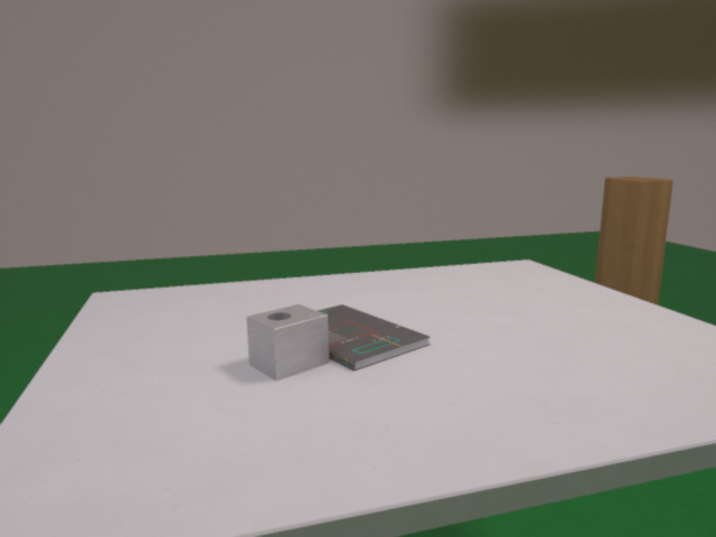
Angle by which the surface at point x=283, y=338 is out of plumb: 0 deg
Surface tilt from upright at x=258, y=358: 0 deg
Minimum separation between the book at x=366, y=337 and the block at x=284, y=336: 1 cm
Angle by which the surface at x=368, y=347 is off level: 0 deg
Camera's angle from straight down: 77 deg
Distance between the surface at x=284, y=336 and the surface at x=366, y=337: 15 cm
